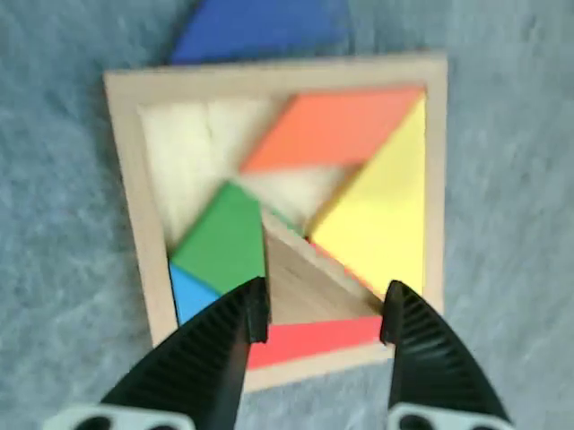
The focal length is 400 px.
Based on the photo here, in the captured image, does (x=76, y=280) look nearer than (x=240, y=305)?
No

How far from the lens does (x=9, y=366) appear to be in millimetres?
142

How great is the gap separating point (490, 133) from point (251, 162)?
10.5 centimetres

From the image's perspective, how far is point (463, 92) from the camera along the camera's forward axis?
0.544 ft

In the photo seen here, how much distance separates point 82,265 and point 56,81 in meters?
0.061

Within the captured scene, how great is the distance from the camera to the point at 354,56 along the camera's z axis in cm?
15.1

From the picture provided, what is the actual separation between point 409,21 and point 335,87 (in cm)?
4.1

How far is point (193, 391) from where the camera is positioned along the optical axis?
0.082 m

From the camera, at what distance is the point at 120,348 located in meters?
0.152

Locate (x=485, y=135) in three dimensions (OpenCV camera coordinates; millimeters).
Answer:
(80, -34, 174)

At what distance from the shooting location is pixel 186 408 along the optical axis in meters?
0.078

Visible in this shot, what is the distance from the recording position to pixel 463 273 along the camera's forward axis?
0.615ft

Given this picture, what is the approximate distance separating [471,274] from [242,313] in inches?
4.93

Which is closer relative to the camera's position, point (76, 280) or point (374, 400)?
point (76, 280)

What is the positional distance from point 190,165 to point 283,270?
0.174 ft

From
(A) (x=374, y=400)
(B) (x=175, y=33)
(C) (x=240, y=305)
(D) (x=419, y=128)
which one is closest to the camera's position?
(C) (x=240, y=305)

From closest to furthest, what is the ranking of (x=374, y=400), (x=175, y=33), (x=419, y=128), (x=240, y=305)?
(x=240, y=305), (x=175, y=33), (x=419, y=128), (x=374, y=400)

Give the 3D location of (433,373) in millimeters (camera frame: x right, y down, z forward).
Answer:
(29, 34, 87)

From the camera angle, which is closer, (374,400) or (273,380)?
(273,380)

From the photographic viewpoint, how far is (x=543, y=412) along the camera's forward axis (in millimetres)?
225

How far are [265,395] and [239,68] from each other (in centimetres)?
13.2

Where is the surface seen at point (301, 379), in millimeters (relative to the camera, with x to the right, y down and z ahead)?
(2, 72, 177)

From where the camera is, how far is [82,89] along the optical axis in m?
0.130
